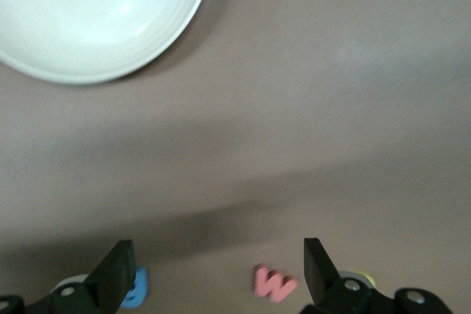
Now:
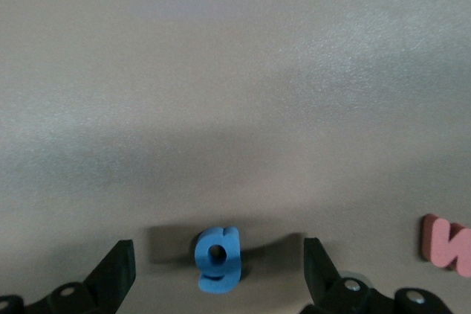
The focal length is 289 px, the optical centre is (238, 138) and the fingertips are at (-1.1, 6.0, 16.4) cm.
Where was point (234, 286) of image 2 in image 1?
[140, 303]
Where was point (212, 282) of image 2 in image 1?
[127, 300]
